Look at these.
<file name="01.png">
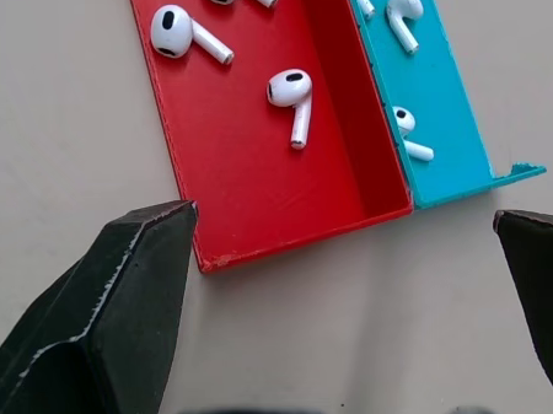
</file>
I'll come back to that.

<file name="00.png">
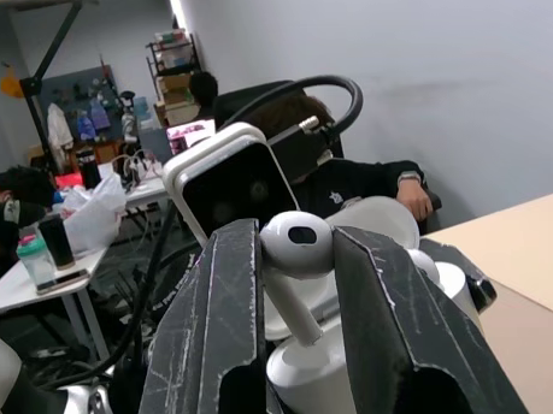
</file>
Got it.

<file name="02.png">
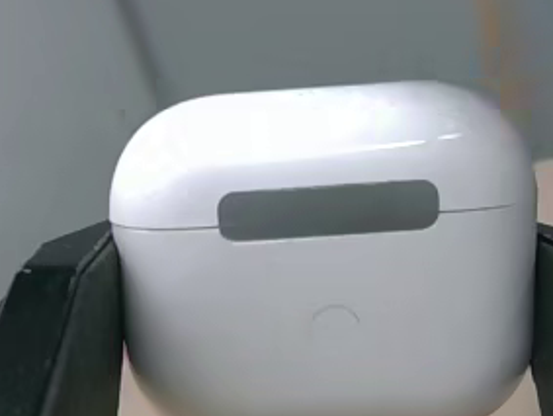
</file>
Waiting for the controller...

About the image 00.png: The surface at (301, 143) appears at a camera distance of 21.6 cm.
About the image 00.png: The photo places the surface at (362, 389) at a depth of 7.6 cm.
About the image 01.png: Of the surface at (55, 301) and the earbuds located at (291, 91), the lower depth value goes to the surface at (55, 301).
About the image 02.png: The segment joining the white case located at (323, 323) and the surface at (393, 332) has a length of 0.8 cm.
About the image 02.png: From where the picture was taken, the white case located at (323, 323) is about 9.0 cm away.
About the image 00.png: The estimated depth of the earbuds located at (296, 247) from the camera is 9.9 cm.
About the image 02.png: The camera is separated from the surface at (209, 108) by 9.1 cm.
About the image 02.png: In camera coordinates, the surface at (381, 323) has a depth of 8.9 cm.
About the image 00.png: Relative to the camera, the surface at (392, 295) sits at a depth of 6.8 cm.
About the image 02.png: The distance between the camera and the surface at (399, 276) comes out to 8.9 cm.
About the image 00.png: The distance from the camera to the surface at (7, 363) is 28.6 cm.
